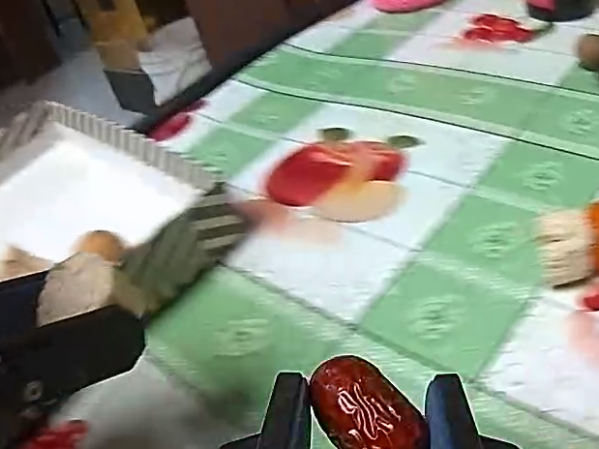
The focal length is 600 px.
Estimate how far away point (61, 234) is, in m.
0.324
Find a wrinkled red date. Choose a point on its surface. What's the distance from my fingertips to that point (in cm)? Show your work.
Where the fingertips would meet: at (361, 407), depth ~ 12.9 cm
Wrinkled red date: at (375, 426), depth ~ 10.9 cm
Ahead = object depth - fingertip depth = 10.9 - 12.9 = -2.0 cm
Right of the fingertips ~ 0.2 cm
Down from the fingertips ~ -0.2 cm
Distance = sqrt(ahead**2 + right**2 + down**2) = sqrt((-2.0)**2 + 0.2**2 + (-0.2)**2) = 2.0 cm
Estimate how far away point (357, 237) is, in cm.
27.9
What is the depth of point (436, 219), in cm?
27.6
